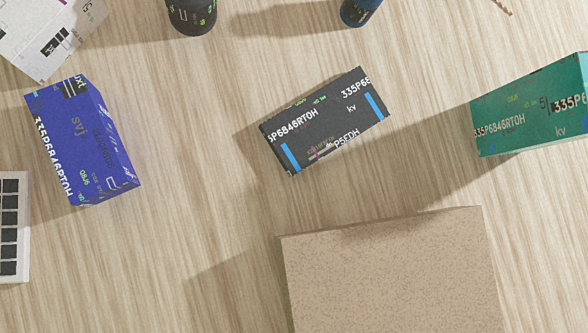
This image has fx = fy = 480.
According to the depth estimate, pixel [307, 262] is 21.6 in from the camera.
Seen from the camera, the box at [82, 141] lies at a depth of 20.3 in.
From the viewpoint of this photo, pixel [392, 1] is 26.5 in away.
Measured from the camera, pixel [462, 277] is 22.6 in away.
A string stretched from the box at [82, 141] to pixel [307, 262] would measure 11.1 in.
